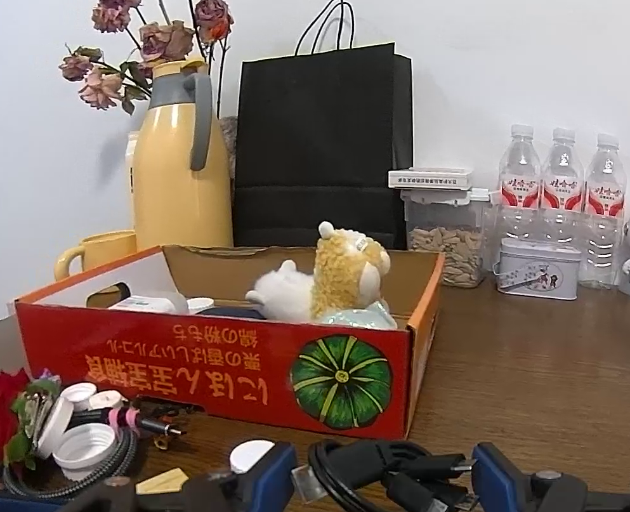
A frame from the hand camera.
- Estimate, in the real 3D scene, the distance from the surface at <64, 322> to the surface at <85, 215>. I need it in centimeters.
- Roughly 81.8 cm.
- Estimate, in the real 3D scene, the distance from the surface at <165, 187> to the surface at <286, 275>. I need it in centimeters.
- Roughly 27.0 cm.
- Estimate, in the real 3D scene, the distance from the surface at <462, 241> to the surface at <47, 273>. I need it in centimeters.
- Roughly 107.9 cm.
- Estimate the distance between the camera and the surface at <64, 322>. I need it in centimeters.
- Roughly 31.9 cm.
- Looking at this photo, what's the depth of the surface at <85, 215>? I need it in centimeters.
- Roughly 103.7 cm.
- Please report the distance between the lens and the surface at <462, 241>. I need it in centimeters.
- Roughly 58.1 cm.
- Estimate depth: the surface at <47, 273>. I need it in centimeters.
- Roughly 114.5 cm.
